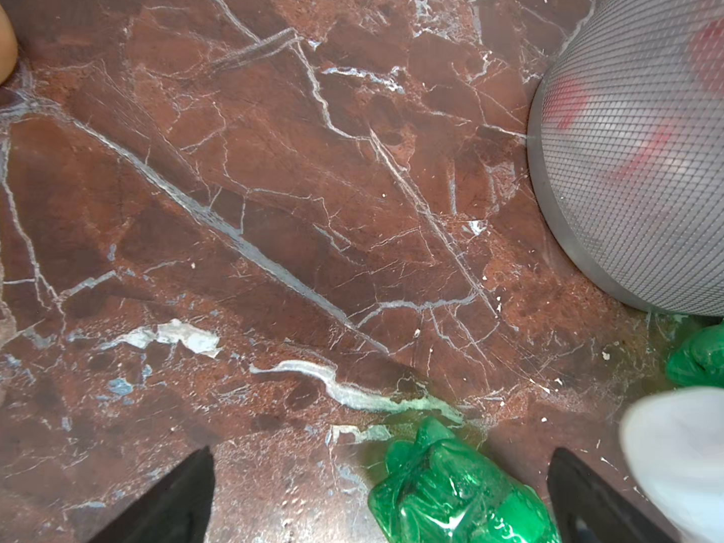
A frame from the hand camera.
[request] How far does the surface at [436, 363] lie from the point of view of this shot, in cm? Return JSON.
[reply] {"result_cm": 20.3}
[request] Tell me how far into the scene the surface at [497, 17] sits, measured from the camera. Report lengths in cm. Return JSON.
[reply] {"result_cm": 26.1}
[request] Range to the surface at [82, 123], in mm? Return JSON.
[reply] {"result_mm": 194}
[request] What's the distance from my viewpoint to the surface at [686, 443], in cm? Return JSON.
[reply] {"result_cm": 12.6}
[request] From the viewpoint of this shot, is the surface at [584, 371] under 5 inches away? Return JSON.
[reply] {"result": false}
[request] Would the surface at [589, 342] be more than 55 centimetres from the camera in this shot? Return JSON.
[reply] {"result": false}
